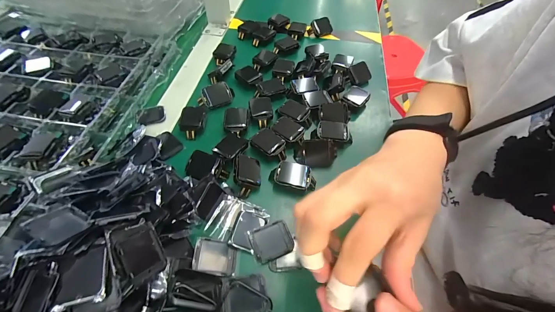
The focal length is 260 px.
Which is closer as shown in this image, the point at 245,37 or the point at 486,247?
the point at 486,247

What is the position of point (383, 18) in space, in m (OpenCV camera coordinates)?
(0.779, -1.013, 1.888)

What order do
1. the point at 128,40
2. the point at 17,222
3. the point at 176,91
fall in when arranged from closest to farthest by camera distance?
the point at 17,222 → the point at 176,91 → the point at 128,40

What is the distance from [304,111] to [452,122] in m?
0.174

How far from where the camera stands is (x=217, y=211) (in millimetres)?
267

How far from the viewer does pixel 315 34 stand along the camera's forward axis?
49.0 centimetres

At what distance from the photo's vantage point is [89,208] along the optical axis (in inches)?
8.72

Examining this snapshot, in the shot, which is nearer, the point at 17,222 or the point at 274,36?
the point at 17,222

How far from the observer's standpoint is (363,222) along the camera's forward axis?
158 mm

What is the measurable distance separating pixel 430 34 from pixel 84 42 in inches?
93.22

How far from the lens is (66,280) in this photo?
0.182 m

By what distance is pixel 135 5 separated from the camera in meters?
0.421

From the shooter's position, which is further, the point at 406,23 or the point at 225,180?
the point at 406,23

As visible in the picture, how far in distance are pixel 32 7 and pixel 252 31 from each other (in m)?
0.394

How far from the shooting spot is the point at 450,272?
279 millimetres

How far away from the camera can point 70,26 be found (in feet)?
1.425

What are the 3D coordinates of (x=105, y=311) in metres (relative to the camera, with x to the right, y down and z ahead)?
(-0.125, 0.113, 0.186)

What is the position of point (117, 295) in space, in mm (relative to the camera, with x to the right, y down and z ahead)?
(-122, 106, 194)

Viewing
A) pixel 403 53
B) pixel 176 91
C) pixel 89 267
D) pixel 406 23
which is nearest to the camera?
pixel 89 267

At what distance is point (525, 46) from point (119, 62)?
49.2 centimetres

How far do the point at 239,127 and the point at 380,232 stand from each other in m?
0.228

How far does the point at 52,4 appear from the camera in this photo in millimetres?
458

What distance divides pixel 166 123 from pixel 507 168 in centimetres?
37.2
